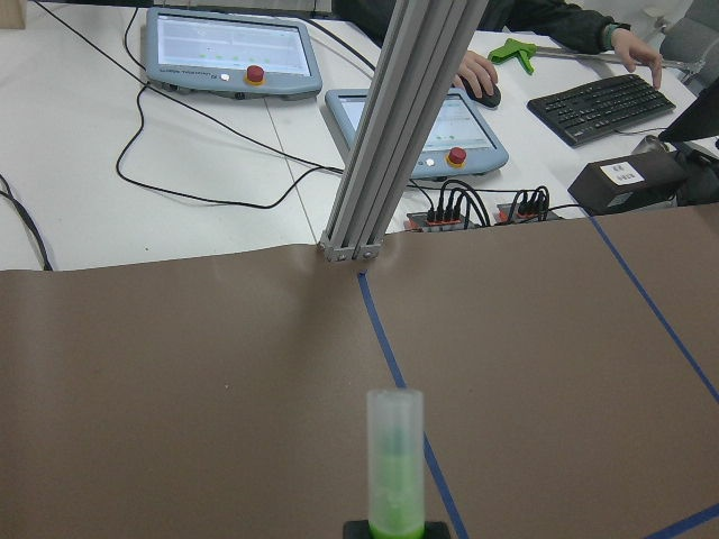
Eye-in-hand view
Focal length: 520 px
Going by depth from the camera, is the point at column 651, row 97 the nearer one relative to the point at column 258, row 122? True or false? False.
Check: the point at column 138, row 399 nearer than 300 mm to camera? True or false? False.
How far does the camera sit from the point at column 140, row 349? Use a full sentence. The depth of the point at column 140, row 349 is 491 mm.
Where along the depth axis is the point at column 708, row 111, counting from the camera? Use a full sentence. In camera coordinates, the point at column 708, row 111 has a depth of 888 mm.
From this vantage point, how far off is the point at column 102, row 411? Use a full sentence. The point at column 102, row 411 lies at roughly 450 mm from the camera.
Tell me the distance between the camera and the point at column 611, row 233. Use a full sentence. The point at column 611, row 233 is at a depth of 779 mm.
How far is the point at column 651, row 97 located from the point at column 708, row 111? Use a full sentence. The vector from the point at column 651, row 97 to the point at column 708, row 111 has a length of 433 mm.
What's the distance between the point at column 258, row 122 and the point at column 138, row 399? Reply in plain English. Straight-line distance, the point at column 258, row 122 to the point at column 138, row 399: 561 mm.
